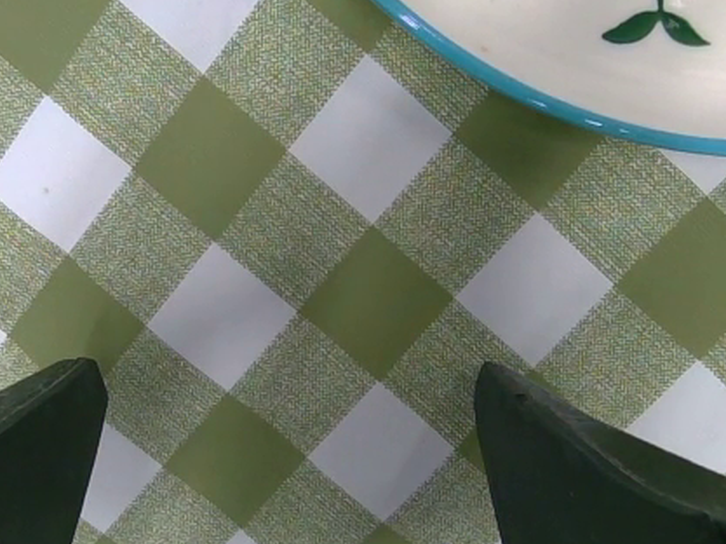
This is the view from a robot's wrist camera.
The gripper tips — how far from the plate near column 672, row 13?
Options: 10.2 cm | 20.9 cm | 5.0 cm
10.2 cm
